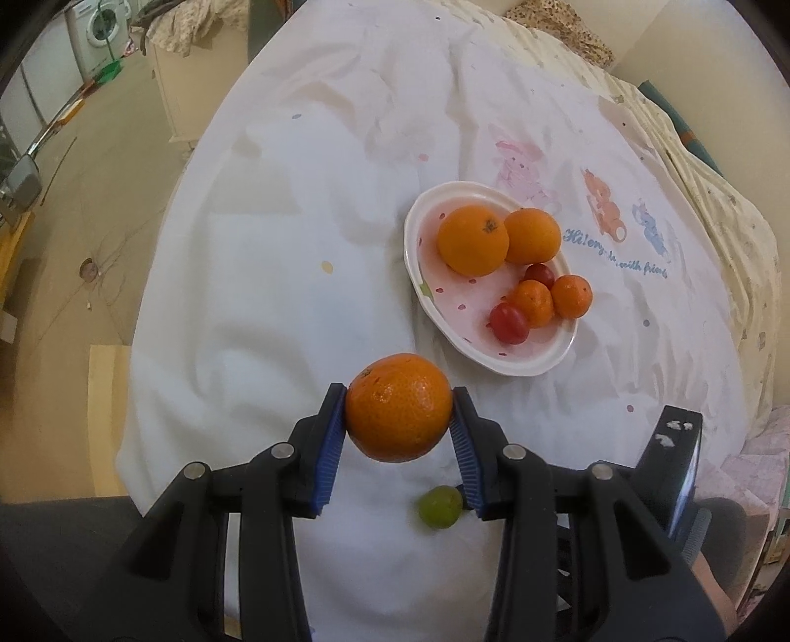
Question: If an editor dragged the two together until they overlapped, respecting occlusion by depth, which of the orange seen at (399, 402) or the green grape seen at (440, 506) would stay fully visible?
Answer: the orange

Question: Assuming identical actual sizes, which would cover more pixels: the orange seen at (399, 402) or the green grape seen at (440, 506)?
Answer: the orange

